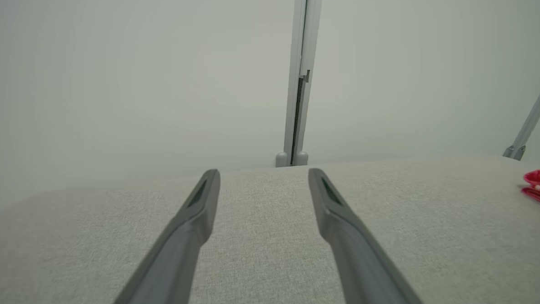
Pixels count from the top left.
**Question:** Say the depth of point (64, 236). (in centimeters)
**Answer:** Seen from the camera, point (64, 236) lies at a depth of 25.8 centimeters.

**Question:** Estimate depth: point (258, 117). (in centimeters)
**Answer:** Along the camera's viewing axis, point (258, 117) is 70.1 centimeters out.

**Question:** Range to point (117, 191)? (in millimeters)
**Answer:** From the lens, point (117, 191) is about 353 millimeters away.

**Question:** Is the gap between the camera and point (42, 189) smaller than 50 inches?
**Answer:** Yep.

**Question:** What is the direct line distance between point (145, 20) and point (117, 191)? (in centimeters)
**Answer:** In the real scene, point (145, 20) and point (117, 191) are separated by 42.3 centimeters, point to point.

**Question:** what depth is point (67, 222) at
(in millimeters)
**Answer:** The estimated depth of point (67, 222) from the camera is 282 millimeters.

